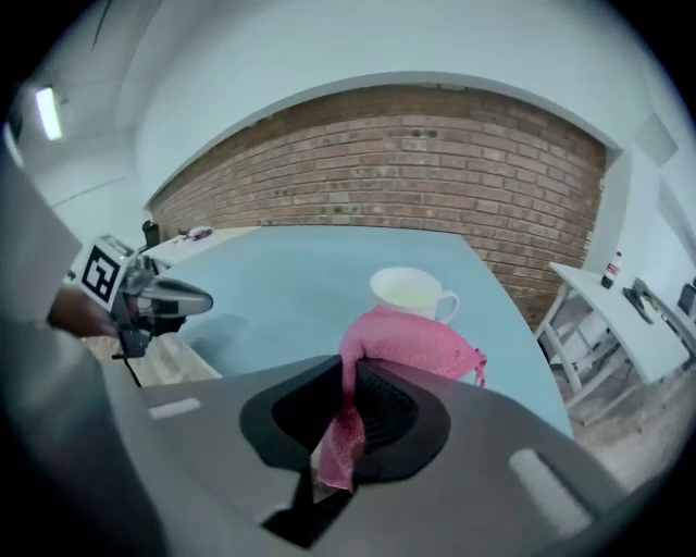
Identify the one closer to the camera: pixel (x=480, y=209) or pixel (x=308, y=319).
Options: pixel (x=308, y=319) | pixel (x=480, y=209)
pixel (x=308, y=319)

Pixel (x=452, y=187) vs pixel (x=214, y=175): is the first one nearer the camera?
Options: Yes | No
Yes

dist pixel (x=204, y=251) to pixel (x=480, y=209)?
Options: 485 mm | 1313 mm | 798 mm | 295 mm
1313 mm

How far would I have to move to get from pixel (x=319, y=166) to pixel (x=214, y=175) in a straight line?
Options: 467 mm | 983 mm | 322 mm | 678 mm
983 mm

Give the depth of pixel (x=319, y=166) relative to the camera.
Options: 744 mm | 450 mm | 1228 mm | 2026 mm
744 mm

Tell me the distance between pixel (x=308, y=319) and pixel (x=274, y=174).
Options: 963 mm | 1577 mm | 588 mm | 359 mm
963 mm

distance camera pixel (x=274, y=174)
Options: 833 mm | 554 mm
833 mm

